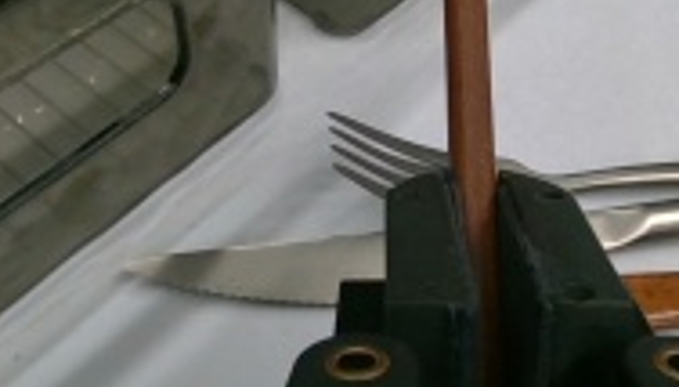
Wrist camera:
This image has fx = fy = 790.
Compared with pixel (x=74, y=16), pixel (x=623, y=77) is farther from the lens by nine centimetres.
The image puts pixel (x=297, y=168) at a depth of twenty-one centimetres.
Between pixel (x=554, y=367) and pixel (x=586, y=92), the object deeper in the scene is pixel (x=586, y=92).
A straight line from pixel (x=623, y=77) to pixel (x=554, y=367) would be eighteen centimetres long.
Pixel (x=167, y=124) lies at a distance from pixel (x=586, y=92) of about twelve centimetres.
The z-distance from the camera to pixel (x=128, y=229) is twenty centimetres.
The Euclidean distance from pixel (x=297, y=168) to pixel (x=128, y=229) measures five centimetres.
